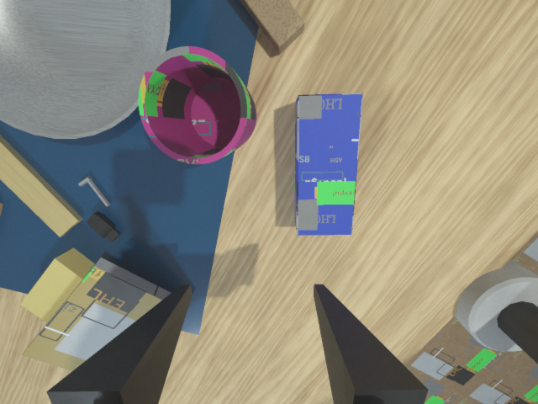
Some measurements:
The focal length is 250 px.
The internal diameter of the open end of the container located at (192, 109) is 0.060 m.
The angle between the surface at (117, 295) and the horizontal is 14°.
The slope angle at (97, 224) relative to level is 1°.
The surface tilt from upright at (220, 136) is 90°.
